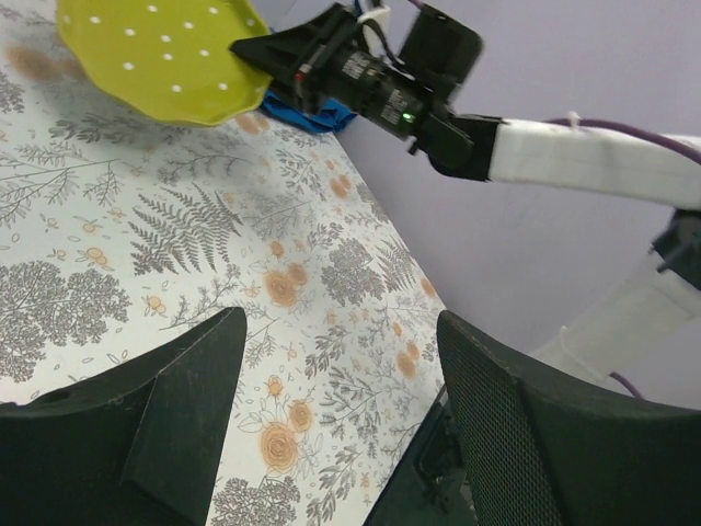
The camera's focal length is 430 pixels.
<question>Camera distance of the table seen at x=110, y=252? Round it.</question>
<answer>roughly 35 cm</answer>
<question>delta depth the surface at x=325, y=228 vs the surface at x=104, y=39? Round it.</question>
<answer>roughly 25 cm</answer>
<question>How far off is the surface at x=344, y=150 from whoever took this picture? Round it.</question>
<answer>roughly 86 cm</answer>
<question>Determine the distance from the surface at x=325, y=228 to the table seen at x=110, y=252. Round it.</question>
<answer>roughly 32 cm</answer>
